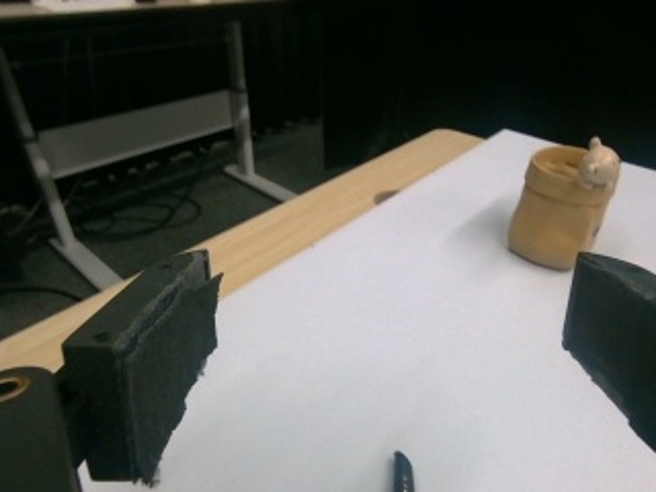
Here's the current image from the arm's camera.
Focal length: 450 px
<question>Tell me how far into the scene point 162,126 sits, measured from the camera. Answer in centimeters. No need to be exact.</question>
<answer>169 cm</answer>
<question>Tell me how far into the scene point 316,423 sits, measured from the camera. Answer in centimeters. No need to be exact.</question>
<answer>24 cm</answer>
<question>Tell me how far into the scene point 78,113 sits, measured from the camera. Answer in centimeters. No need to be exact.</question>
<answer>151 cm</answer>
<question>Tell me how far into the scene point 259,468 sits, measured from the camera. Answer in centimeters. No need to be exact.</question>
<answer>22 cm</answer>
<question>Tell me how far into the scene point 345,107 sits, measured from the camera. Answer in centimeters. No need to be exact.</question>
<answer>162 cm</answer>
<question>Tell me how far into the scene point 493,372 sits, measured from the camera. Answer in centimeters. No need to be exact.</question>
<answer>27 cm</answer>
